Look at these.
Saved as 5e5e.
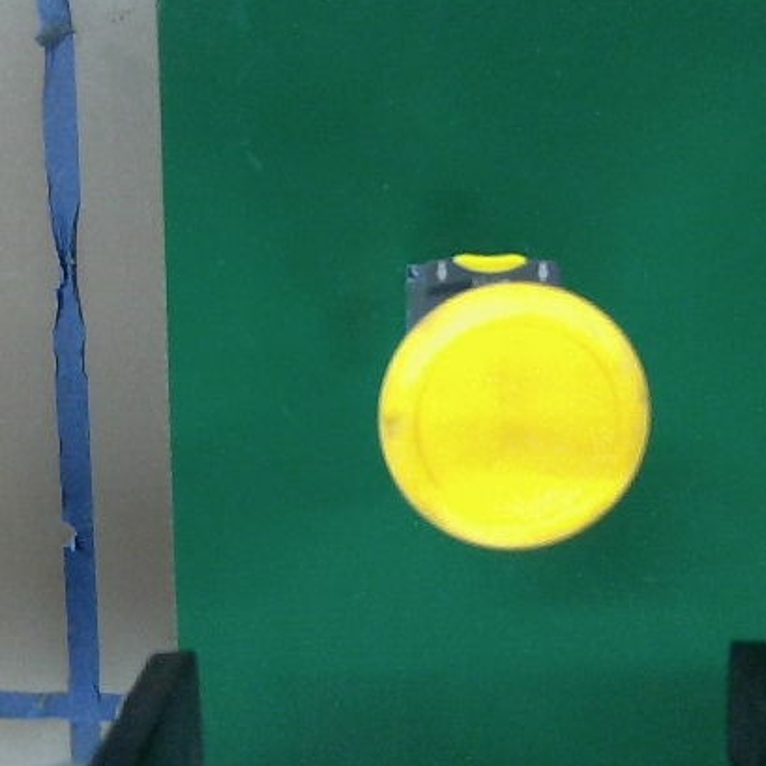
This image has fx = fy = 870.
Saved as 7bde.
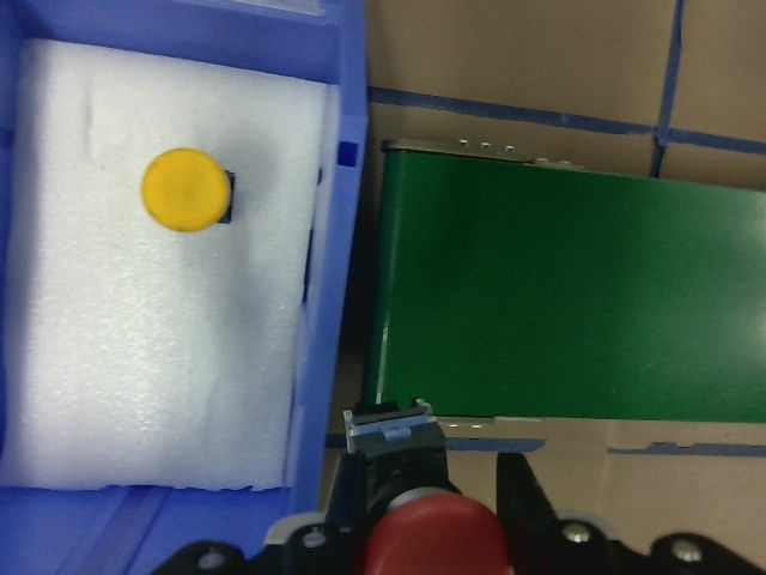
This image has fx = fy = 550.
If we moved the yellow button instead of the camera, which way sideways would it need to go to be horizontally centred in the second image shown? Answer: Right
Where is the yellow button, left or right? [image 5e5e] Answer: Right
